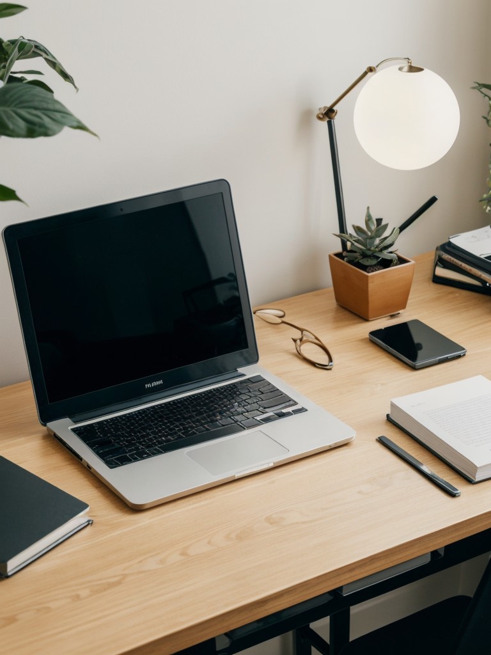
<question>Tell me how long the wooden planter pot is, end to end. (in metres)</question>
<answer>0.11 m</answer>
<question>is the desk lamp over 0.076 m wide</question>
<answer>Yep</answer>
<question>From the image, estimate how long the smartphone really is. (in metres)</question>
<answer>0.13 m</answer>
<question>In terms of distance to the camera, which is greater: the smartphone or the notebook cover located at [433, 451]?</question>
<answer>The smartphone</answer>
